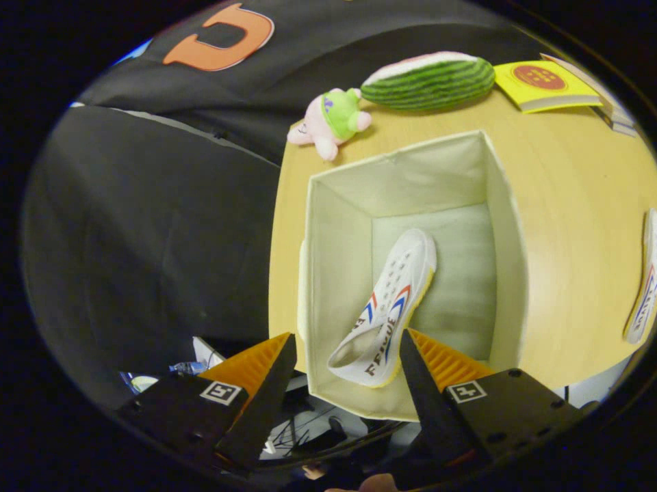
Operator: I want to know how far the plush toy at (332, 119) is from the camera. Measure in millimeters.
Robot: I'd say 383 millimeters.
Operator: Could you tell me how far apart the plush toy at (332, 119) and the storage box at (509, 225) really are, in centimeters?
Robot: roughly 39.5 centimeters
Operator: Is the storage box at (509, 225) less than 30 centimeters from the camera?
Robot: Yes
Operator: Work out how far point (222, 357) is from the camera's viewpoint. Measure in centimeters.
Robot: Roughly 66.7 centimeters from the viewpoint.
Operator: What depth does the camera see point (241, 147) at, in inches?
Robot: It's roughly 31.5 inches from the lens.
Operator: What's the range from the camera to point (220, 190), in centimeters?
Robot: It's roughly 77.8 centimeters from the lens.
